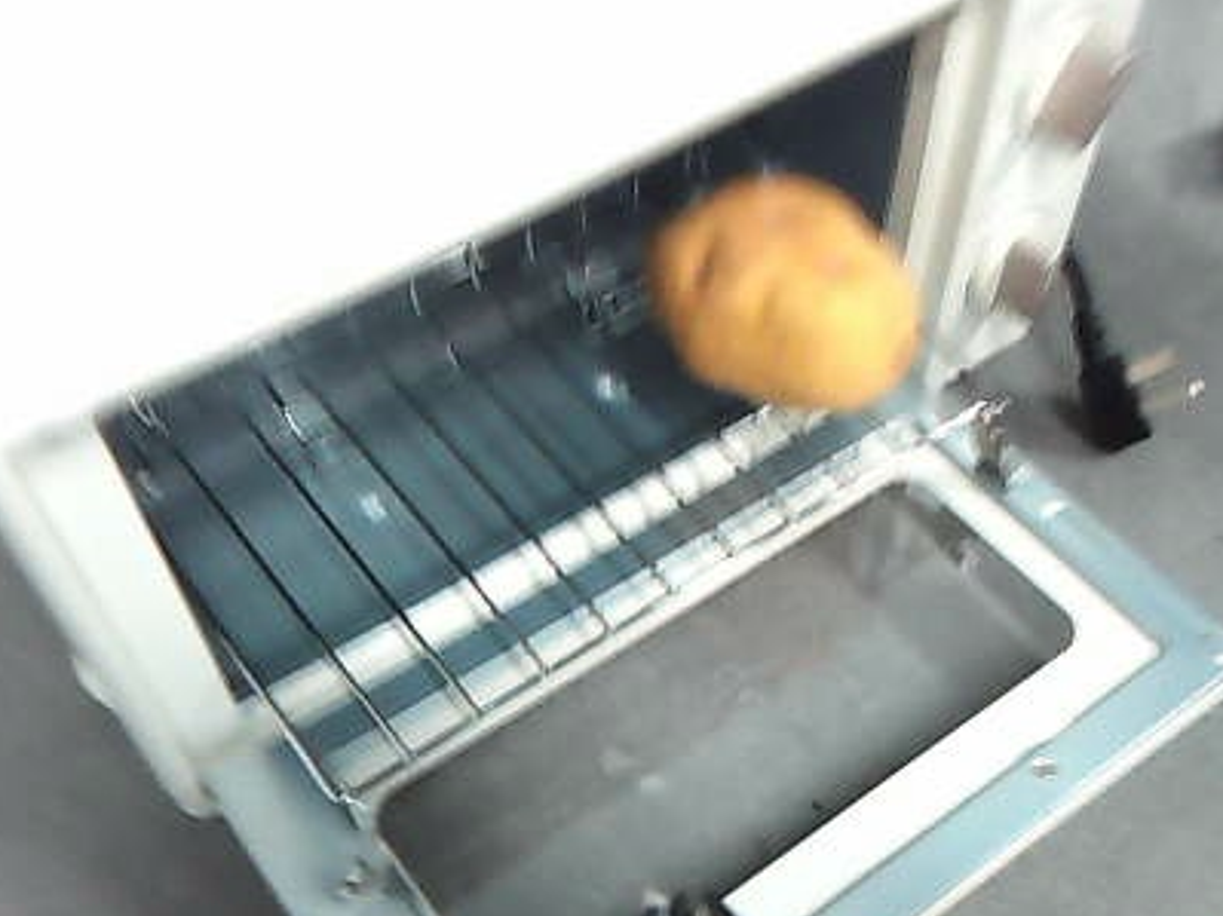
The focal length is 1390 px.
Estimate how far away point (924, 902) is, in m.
0.403
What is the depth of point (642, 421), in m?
0.510
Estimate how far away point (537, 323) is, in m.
0.536
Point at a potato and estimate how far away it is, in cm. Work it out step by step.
Location: (783, 298)
Edges: (717, 193), (854, 408)
Size in pixels = sqrt((854 - 717)^2 + (408 - 193)^2) = 255 px
Actual size ≈ 7.5 cm
Depth = focal length * actual size / size in pixels = 1390 * 7.5 / 255 = 40.9 cm
